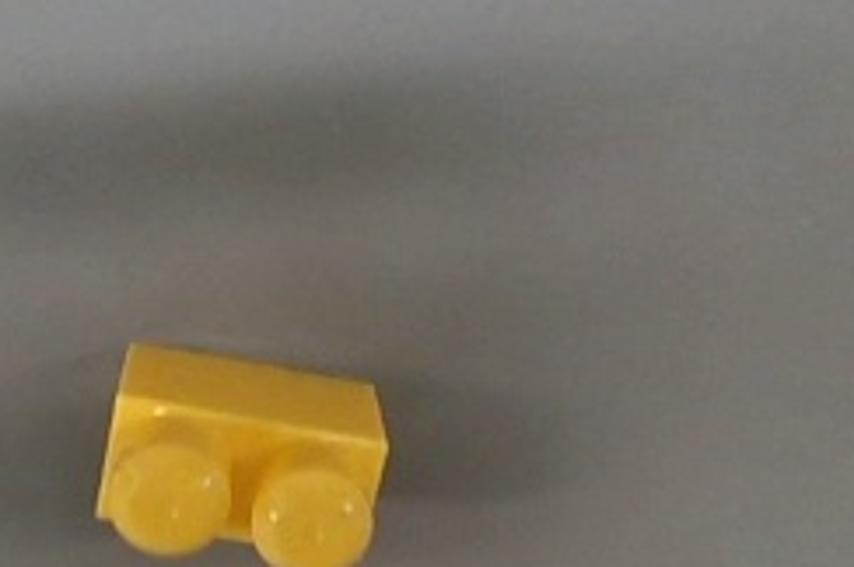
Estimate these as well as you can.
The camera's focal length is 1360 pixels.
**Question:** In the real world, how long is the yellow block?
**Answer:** 6.0 cm

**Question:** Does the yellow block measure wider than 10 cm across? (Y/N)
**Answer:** N

